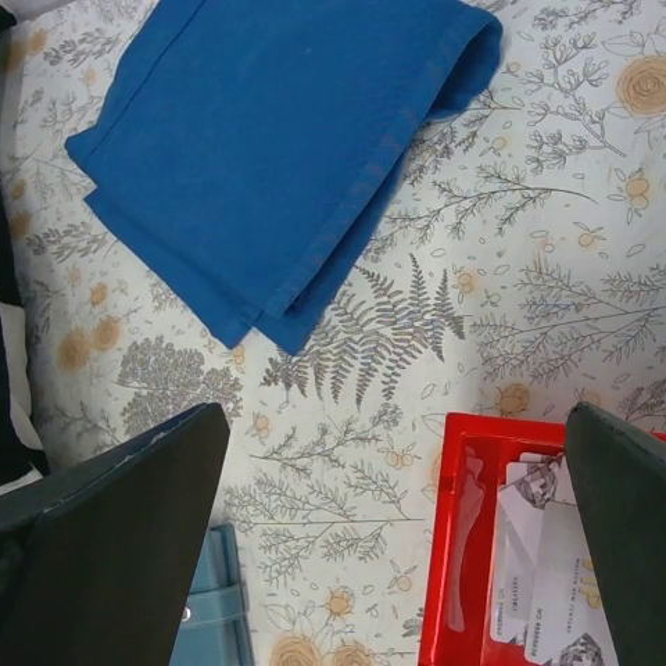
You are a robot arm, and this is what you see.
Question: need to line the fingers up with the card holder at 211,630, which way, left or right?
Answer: left

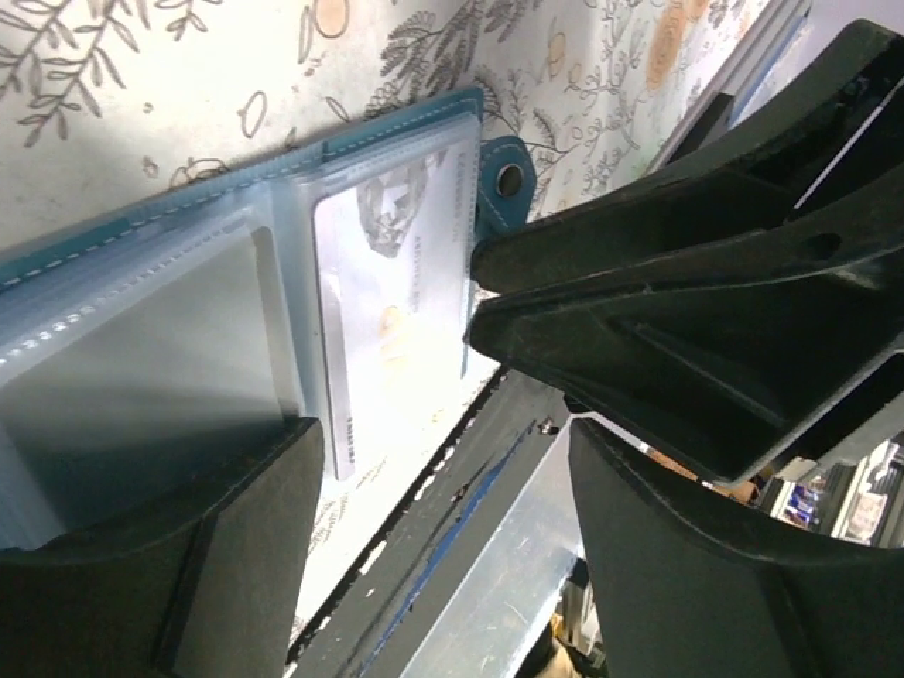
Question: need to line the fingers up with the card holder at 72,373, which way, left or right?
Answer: left

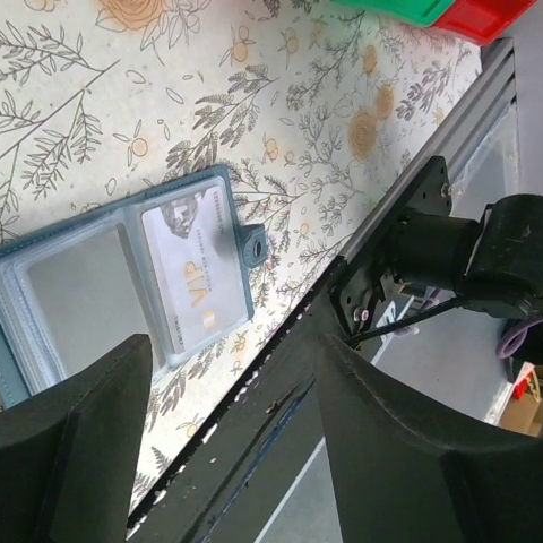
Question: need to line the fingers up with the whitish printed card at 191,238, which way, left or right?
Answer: left

